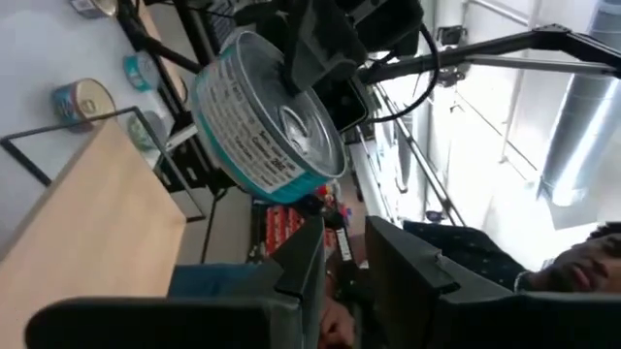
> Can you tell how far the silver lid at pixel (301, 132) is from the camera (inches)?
6.6
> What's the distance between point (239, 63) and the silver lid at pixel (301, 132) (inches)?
1.9
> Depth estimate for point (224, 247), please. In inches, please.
138.5
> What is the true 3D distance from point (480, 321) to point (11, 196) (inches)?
20.8
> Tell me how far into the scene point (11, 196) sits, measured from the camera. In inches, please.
15.3
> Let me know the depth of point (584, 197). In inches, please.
90.3
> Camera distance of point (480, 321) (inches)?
1.7
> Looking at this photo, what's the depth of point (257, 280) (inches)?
2.5
